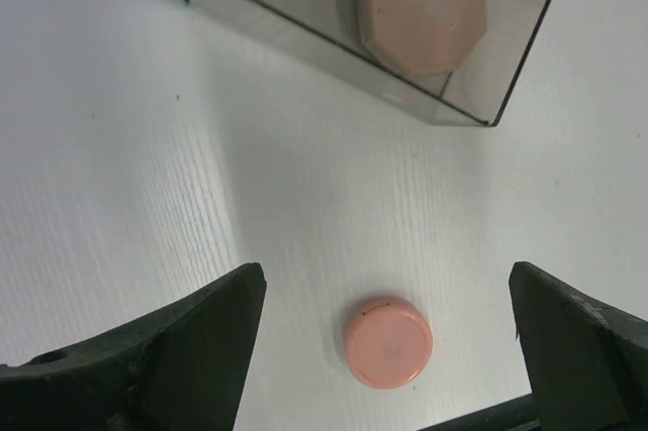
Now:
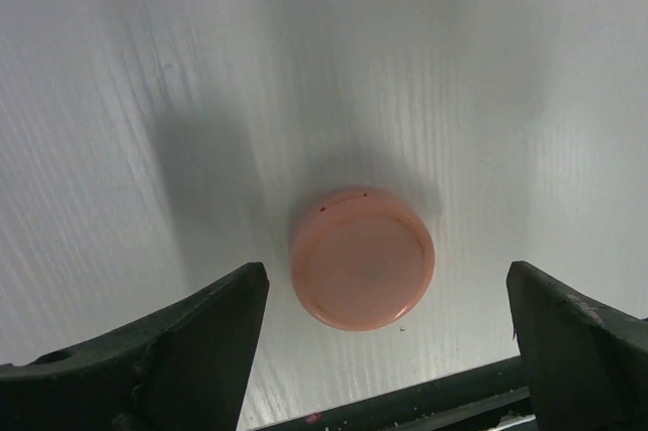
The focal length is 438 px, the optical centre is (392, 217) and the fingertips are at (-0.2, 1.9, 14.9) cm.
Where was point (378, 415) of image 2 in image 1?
out of view
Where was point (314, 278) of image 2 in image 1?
[359, 356]
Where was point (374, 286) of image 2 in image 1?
[395, 360]
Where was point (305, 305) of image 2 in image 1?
[354, 373]
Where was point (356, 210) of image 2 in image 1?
[383, 313]
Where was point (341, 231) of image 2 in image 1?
[374, 326]
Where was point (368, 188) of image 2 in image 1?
[390, 299]
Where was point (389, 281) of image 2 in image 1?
[405, 356]
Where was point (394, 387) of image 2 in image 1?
[410, 430]
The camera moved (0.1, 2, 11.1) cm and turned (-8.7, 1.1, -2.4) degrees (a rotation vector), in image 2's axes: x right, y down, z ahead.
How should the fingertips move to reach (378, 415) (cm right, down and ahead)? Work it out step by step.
Same point in image 1: out of view, so can't triangulate
Depth ~ 21.1 cm
Right of the camera = (x - centre x) * depth / focal length = (378 - 392) * 21.1 / 438 = -0.7 cm
Down from the camera = (y - centre y) * depth / focal length = (415 - 217) * 21.1 / 438 = 9.5 cm
Offset = (right, down, depth) - fingertips = (-0.7, 9.5, 21.1) - (-0.2, 1.9, 14.9) = (-0.5, 7.6, 6.2) cm
Between the fingers? no
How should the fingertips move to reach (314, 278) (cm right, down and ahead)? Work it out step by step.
Same point in image 1: (359, 356)
Lens distortion: small
Corrected for the turn = (359, 356) rotated by (8.7, -1.1, 2.4) degrees = (348, 284)
Parallax in x = 348 - 314 = 34 px
Pixels from centre = 348 - 392 = -44 px
Depth = (focal length * move right - pixels from centre * move ahead) / parallax = (438 * 0.1 - (-44) * 11.1) / 34 = (43.8 - (-488.4)) / 34 = 532.2 / 34 = 15.7 cm
Right of the camera = (x - centre x) * depth / focal length = (314 - 392) * 15.7 / 438 = -2.8 cm
Down from the camera = (y - centre y) * depth / focal length = (278 - 217) * 15.7 / 438 = 2.2 cm
Offset = (right, down, depth) - fingertips = (-2.8, 2.2, 15.7) - (-0.2, 1.9, 14.9) = (-2.6, 0.3, 0.8) cm
Between the fingers? maybe
